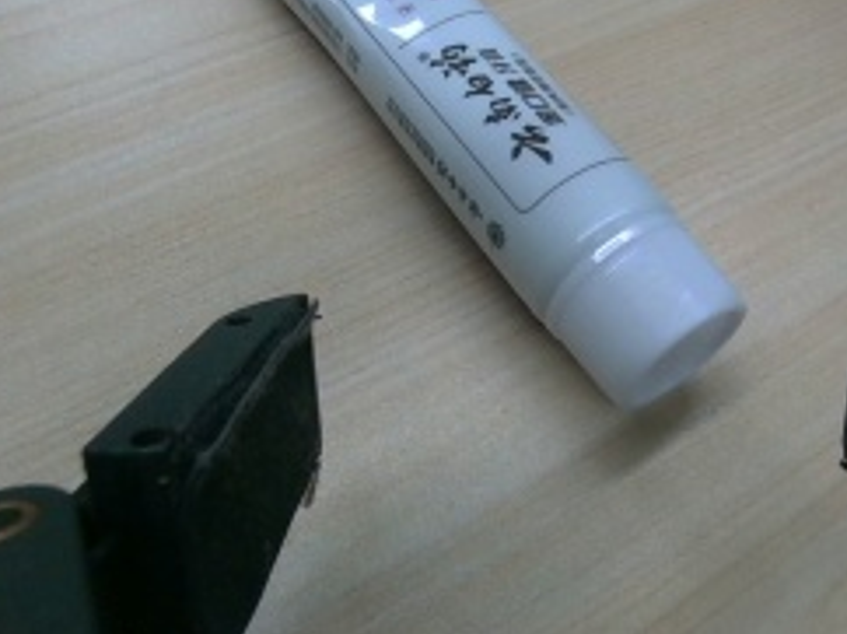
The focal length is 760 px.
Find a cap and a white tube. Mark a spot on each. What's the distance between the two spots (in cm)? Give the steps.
Cap: pixel (645, 309), depth ≈ 11.8 cm
White tube: pixel (579, 232), depth ≈ 12.2 cm
Gap across the image ≈ 1.6 cm
Depth gap = 12.2 − 11.8 = 0.4 cm
Distance = √(gap across the image² + depth gap²) = √(1.6² + 0.4²) = 1.6 cm
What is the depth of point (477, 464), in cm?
12.8
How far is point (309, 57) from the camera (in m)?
0.17
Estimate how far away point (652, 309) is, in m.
0.12
